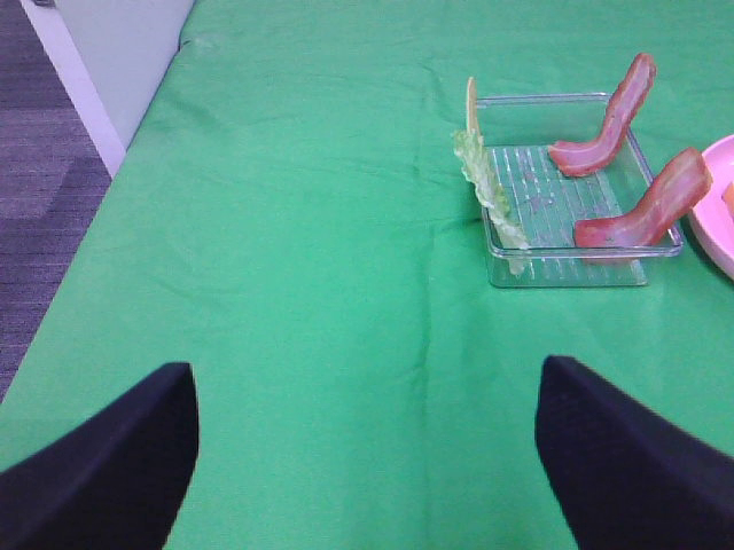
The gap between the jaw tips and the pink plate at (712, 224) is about 0.44 metres.
